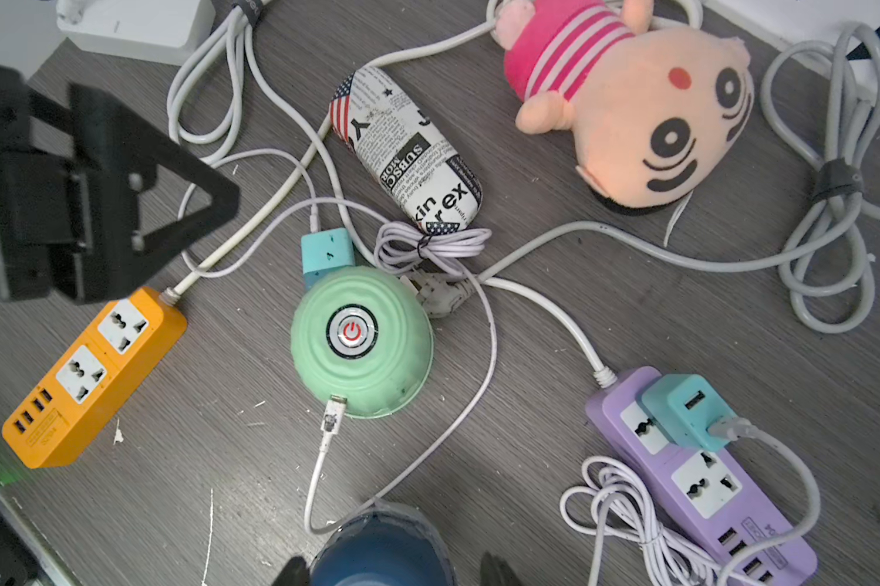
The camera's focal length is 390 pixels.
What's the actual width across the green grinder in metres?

Approximately 0.081 m

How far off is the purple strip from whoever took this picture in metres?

Approximately 0.264 m

